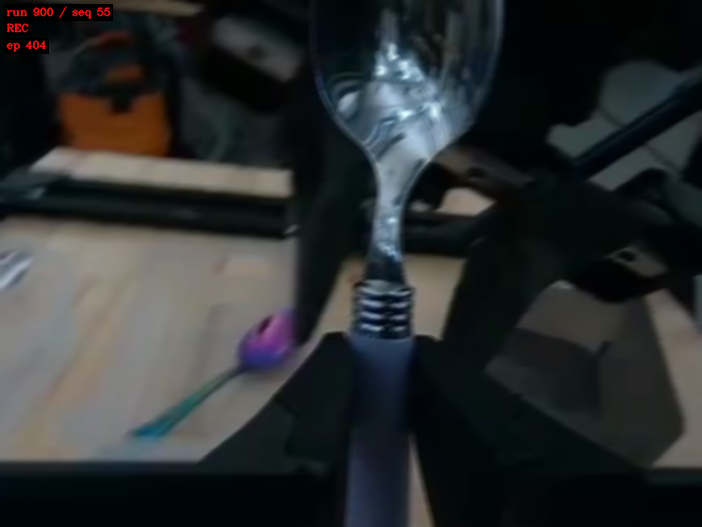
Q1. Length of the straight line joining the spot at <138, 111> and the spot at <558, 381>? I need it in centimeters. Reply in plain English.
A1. The estimated distance from the spot at <558, 381> to the spot at <138, 111> is 238.3cm.

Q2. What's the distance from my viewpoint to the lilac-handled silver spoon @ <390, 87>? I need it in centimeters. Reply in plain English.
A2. The picture puts the lilac-handled silver spoon @ <390, 87> at a depth of 10.4cm.

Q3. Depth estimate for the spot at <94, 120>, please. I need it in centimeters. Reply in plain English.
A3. The camera sees the spot at <94, 120> at a depth of 236.3cm.

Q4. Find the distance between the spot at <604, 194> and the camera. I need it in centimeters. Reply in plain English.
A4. From the lens, the spot at <604, 194> is about 16.1cm away.

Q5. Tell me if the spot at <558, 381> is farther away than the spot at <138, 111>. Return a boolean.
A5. False

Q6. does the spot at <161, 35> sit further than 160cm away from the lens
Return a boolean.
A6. True

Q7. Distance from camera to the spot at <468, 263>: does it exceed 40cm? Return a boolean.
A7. False

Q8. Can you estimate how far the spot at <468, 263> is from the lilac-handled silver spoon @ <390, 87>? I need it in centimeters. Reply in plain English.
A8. The 3D distance between the lilac-handled silver spoon @ <390, 87> and the spot at <468, 263> comes to 9.8cm.

